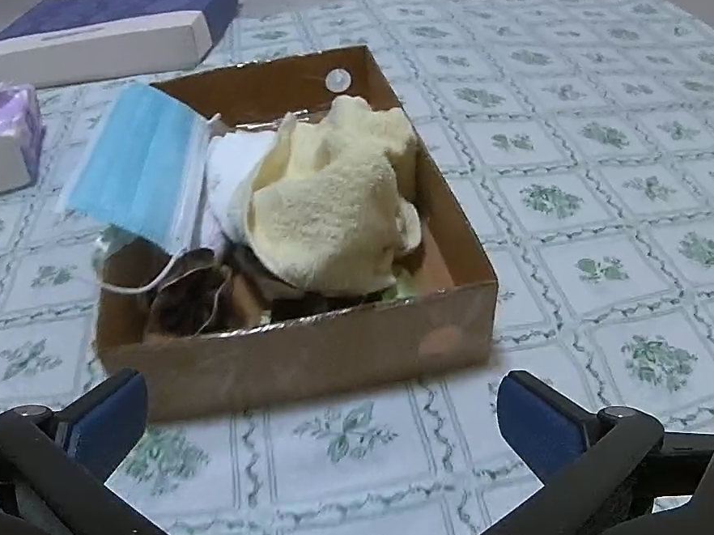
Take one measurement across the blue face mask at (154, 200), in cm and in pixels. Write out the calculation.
Actual size ≈ 8.7 cm
Endpoints: (82, 163), (196, 223)
Apparent size = √((196 − 82)² + (223 − 163)²) = 129 px
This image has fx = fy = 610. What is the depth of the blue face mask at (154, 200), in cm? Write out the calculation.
Distance = focal length × actual size ÷ apparent size = 610 × 8.7 ÷ 129 = 41.1 cm
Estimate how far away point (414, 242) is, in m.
0.401
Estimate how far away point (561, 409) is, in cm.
10.2
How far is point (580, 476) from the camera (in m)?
0.069
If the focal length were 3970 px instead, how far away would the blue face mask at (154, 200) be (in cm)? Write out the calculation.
Distance = focal length × actual size ÷ apparent size = 3970 × 8.7 ÷ 129 = 267.7 cm
